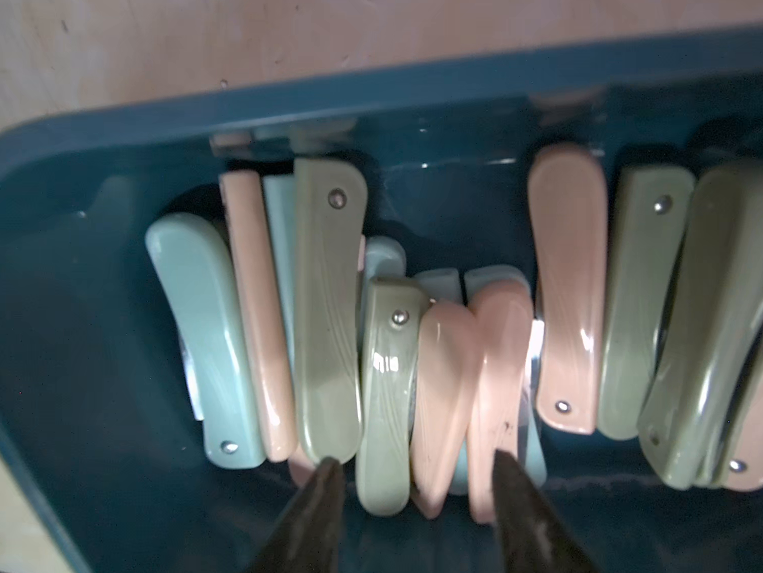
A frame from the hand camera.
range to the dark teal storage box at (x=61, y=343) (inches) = 3.6
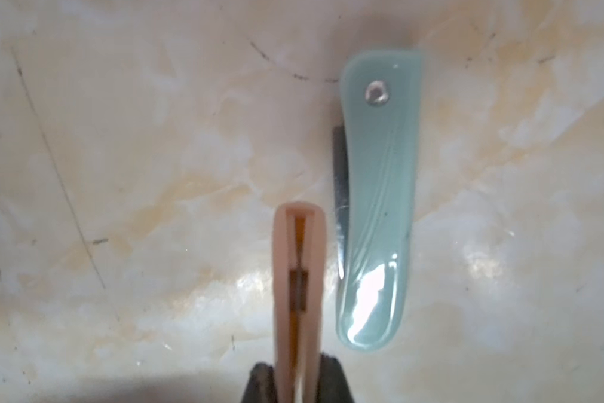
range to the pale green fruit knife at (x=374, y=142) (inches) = 4.4
